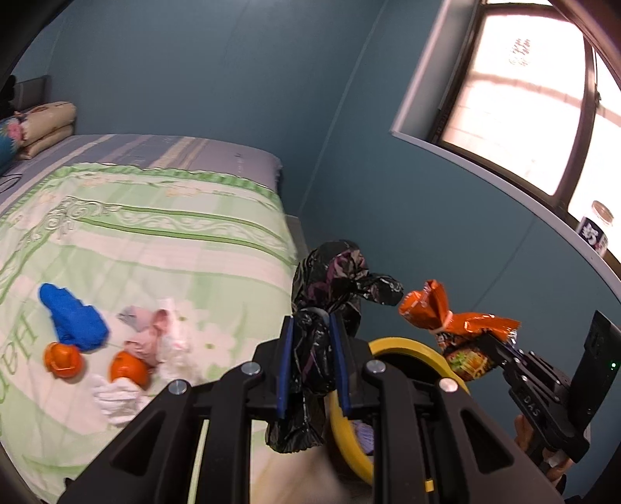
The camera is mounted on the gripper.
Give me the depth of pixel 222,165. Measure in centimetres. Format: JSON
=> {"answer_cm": 97.3}
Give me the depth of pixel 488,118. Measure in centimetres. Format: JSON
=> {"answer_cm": 53.4}
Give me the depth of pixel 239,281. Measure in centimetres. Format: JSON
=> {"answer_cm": 39.4}
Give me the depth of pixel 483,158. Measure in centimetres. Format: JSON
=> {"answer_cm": 56.6}
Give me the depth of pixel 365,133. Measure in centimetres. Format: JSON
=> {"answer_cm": 100.9}
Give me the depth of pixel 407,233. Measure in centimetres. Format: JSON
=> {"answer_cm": 67.8}
